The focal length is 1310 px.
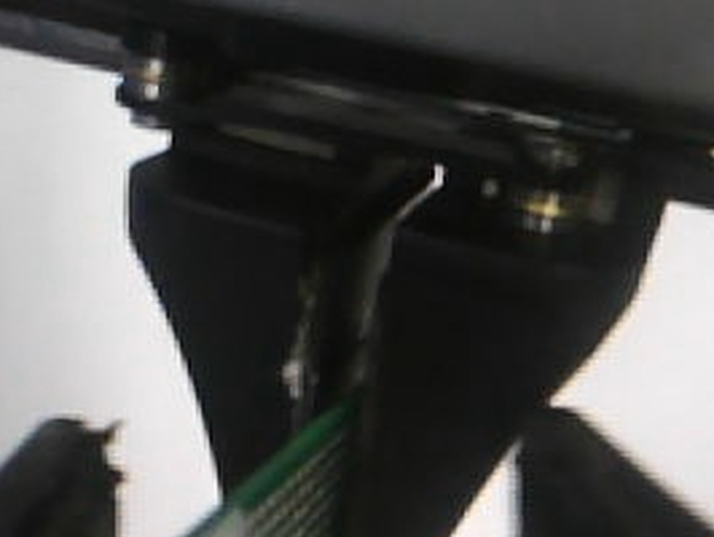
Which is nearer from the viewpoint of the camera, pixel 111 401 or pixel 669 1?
pixel 669 1

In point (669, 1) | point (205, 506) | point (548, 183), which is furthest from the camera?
point (205, 506)

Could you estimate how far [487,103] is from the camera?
11.9cm

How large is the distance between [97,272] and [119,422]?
3.9 centimetres

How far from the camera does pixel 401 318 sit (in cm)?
12.5

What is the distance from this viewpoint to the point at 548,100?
10.6cm

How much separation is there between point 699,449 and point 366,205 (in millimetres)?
210

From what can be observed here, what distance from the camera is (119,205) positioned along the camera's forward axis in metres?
0.337

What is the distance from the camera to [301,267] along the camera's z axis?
126mm

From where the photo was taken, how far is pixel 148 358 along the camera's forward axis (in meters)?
0.322

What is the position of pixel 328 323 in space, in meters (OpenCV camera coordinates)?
(-0.003, 0.006, 0.133)

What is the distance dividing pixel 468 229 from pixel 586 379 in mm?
209

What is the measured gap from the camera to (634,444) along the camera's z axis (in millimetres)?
316

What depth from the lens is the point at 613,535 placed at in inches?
3.91

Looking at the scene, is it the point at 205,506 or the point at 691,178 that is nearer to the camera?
the point at 691,178

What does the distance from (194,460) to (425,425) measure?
0.623 ft

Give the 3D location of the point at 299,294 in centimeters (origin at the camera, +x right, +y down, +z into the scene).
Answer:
(-0.6, 0.2, 12.8)

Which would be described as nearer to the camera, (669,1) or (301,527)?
(669,1)

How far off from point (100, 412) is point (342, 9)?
0.774 feet

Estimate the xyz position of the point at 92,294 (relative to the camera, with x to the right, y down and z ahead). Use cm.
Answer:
(-6.6, 0.6, 32.7)

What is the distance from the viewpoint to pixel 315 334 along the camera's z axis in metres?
0.132

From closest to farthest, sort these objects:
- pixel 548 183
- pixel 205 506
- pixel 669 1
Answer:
1. pixel 669 1
2. pixel 548 183
3. pixel 205 506
